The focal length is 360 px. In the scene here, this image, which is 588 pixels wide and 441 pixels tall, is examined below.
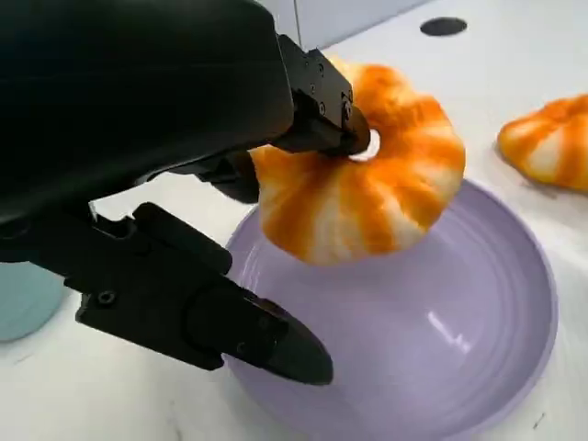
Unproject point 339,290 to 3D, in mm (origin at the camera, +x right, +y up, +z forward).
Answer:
(27, -46, 243)

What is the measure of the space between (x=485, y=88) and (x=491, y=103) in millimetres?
27

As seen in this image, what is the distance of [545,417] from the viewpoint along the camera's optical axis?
0.578 feet

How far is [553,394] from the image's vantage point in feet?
0.60

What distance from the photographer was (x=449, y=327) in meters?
0.21

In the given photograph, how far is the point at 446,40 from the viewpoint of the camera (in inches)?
17.26

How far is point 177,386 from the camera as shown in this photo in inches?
8.71

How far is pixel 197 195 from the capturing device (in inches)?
13.29

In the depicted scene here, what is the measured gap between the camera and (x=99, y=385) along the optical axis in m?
0.23

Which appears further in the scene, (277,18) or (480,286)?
(277,18)

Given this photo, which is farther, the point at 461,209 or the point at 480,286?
the point at 461,209

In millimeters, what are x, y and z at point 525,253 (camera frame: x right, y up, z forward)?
(136, -19, 215)

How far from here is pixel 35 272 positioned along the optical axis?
26.0 centimetres

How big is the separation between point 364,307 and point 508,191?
0.15 meters

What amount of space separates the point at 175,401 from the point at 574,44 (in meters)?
0.50

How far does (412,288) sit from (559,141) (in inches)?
5.75

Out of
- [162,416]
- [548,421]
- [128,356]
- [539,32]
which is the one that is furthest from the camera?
[539,32]

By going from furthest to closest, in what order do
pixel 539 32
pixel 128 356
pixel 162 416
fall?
pixel 539 32 → pixel 128 356 → pixel 162 416

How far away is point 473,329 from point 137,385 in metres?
0.21

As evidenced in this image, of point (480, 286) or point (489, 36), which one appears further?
point (489, 36)

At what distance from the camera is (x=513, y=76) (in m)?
0.36

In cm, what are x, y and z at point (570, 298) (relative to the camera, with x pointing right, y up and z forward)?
(16.0, -4.5, 21.2)

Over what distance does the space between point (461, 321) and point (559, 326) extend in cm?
5.3
